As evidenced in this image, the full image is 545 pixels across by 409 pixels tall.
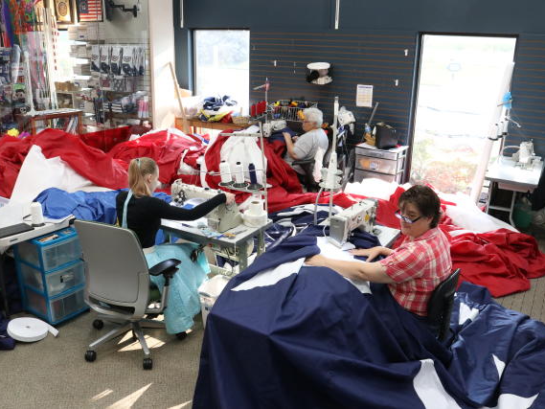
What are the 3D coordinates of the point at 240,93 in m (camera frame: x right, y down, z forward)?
(-0.43, -1.50, 6.96)

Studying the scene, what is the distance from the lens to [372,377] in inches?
78.4

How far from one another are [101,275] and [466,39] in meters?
4.39

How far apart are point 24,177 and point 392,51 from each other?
3.87m

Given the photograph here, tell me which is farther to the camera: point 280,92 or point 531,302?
point 280,92

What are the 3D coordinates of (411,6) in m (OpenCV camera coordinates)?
(1.44, -2.06, 5.37)

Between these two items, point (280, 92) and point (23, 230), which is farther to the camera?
point (280, 92)

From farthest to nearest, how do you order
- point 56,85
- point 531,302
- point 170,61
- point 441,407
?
1. point 170,61
2. point 56,85
3. point 531,302
4. point 441,407

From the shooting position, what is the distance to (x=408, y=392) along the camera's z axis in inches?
80.2

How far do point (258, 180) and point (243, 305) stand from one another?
124cm

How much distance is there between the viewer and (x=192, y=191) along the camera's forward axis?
130 inches

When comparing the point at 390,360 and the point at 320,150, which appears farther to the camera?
the point at 320,150

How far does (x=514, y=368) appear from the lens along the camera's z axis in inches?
97.9

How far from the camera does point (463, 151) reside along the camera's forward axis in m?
5.69

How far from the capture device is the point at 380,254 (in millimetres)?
2569

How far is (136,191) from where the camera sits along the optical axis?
2.88 metres

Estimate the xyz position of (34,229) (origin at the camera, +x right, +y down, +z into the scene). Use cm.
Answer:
(-145, 15, 310)

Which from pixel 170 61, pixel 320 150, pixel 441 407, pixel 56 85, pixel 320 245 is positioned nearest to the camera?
pixel 441 407

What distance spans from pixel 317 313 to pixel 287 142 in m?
3.48

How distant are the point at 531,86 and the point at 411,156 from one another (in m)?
1.41

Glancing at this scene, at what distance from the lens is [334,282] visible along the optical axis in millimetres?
2158

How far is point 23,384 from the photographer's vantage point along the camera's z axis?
8.90 ft

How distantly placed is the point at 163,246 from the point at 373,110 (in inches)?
137
